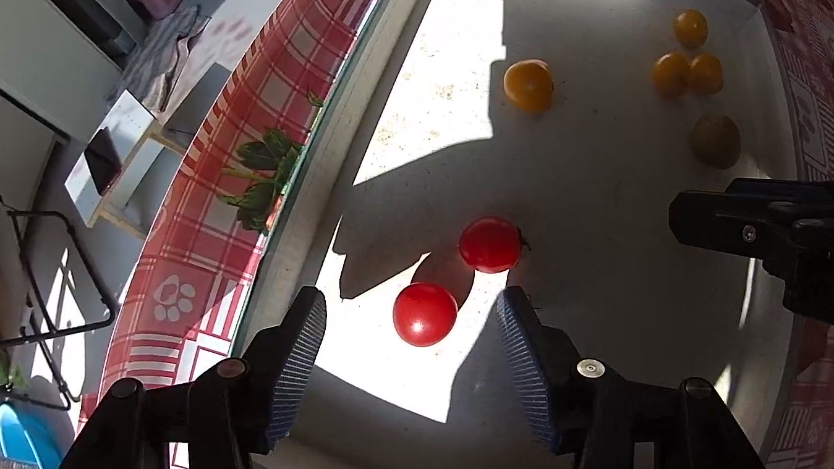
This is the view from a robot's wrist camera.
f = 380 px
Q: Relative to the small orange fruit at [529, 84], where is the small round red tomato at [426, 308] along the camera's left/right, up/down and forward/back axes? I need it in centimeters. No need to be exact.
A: 4 cm to the left, then 8 cm down, then 2 cm back.
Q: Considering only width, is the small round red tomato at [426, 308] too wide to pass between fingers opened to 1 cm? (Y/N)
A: Y.
